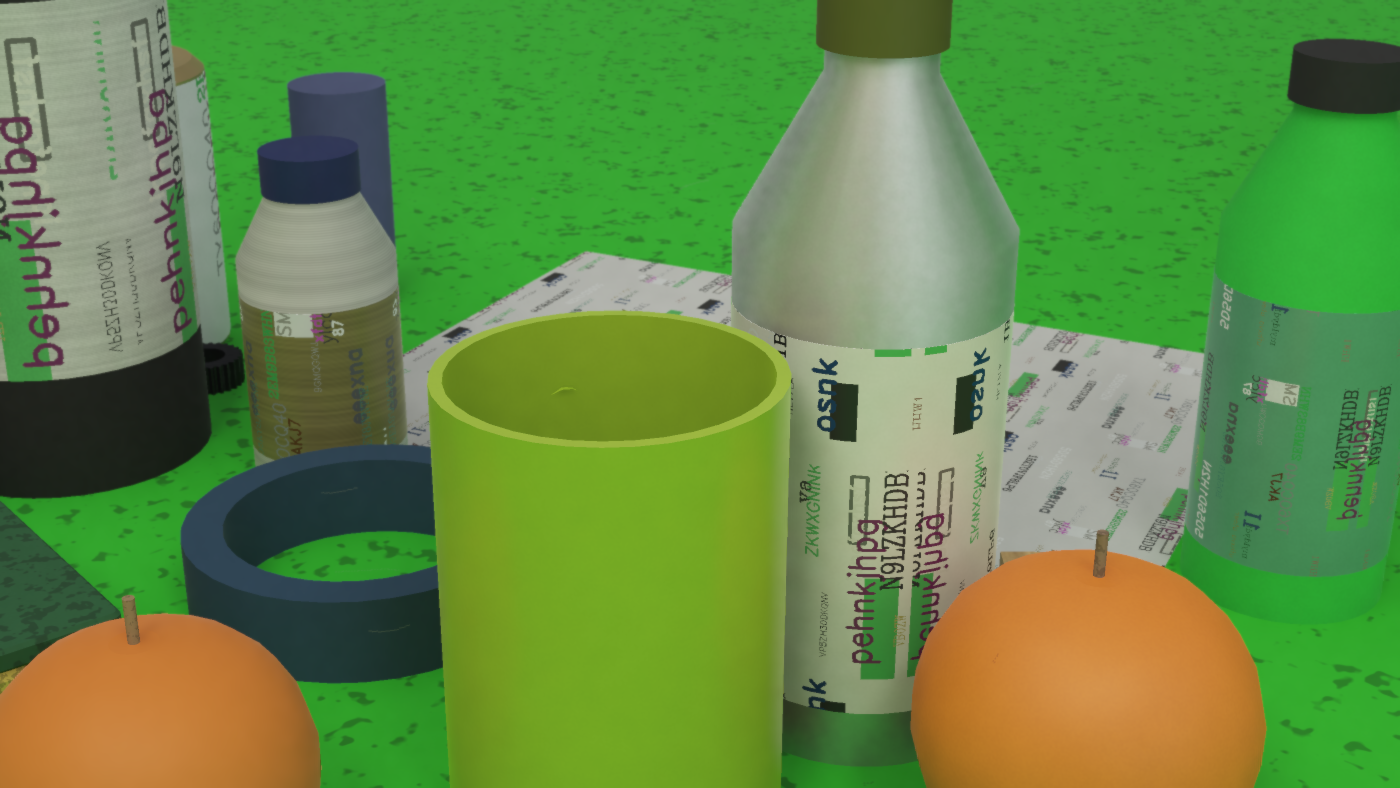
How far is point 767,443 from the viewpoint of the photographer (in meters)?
0.376

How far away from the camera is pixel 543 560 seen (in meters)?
0.368

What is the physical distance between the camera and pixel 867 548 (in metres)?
0.426

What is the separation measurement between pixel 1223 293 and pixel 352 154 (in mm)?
255

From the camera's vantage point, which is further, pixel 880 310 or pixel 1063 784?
pixel 880 310

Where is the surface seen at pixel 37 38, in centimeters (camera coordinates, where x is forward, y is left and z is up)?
(53.1, 19.0, 10.2)

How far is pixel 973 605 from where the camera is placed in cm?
39.7

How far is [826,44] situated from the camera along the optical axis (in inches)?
16.02

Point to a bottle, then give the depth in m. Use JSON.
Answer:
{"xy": [1305, 355], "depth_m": 0.485}

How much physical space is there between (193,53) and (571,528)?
90.1 cm

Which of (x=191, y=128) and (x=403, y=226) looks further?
(x=403, y=226)

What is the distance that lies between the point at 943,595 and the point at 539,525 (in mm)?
116

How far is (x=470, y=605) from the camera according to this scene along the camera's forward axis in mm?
384

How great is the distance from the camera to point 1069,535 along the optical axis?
562 millimetres

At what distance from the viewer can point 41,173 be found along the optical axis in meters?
0.545

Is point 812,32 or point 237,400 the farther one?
point 812,32

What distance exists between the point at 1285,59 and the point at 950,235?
854mm

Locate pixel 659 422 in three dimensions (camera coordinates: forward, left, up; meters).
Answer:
(0.433, 0.009, -0.007)
